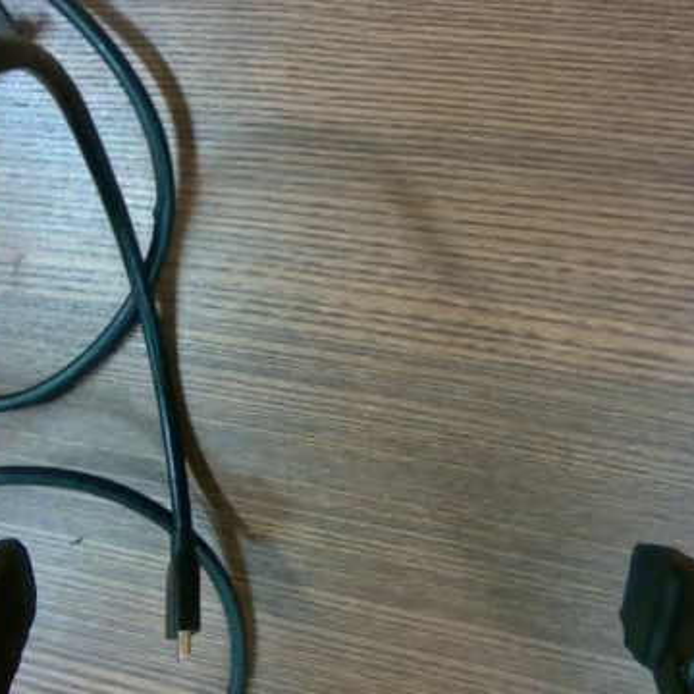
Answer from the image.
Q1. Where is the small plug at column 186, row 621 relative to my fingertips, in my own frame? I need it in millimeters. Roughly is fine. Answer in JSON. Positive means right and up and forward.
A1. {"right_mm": -45, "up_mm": -79, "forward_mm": 61}

